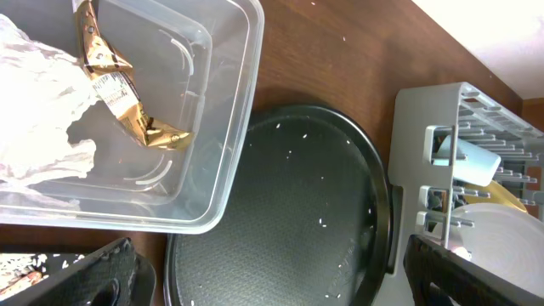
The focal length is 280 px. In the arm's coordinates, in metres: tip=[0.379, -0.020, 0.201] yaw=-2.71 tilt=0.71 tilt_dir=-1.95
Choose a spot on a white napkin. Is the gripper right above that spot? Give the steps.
White napkin: at (48, 94)
Where the gripper would land: (158, 188)
Error right in the image ≈ -0.084 m
Error up in the image ≈ 0.076 m
Image right, in the arm's axes = (cos(yaw), sin(yaw)) = (cos(-2.71), sin(-2.71)) = (-0.908, -0.418)
Image up, in the arm's axes = (-sin(yaw), cos(yaw)) = (0.418, -0.908)
Move = error right × image right + error up × image up = -0.084 × (-0.908, -0.418) + 0.076 × (0.418, -0.908) = (0.108, -0.034) m
Goal = tip + move = (0.379, -0.020) + (0.108, -0.034) = (0.487, -0.054) m
Length of the move = √(0.108² + (-0.034)²) = 0.113 m
Lined up (within 0.02 m)? 0.113 ≥ 0.02, so no
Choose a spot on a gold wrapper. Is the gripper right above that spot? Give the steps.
Gold wrapper: at (106, 66)
Where the gripper would land: (158, 188)
Error right in the image ≈ -0.047 m
Error up in the image ≈ 0.102 m
Image right, in the arm's axes = (cos(yaw), sin(yaw)) = (cos(-2.71), sin(-2.71)) = (-0.908, -0.418)
Image up, in the arm's axes = (-sin(yaw), cos(yaw)) = (0.418, -0.908)
Move = error right × image right + error up × image up = -0.047 × (-0.908, -0.418) + 0.102 × (0.418, -0.908) = (0.085, -0.073) m
Goal = tip + move = (0.379, -0.020) + (0.085, -0.073) = (0.464, -0.093) m
Length of the move = √(0.085² + (-0.073)²) = 0.112 m
Lined up (within 0.02 m)? 0.112 ≥ 0.02, so no
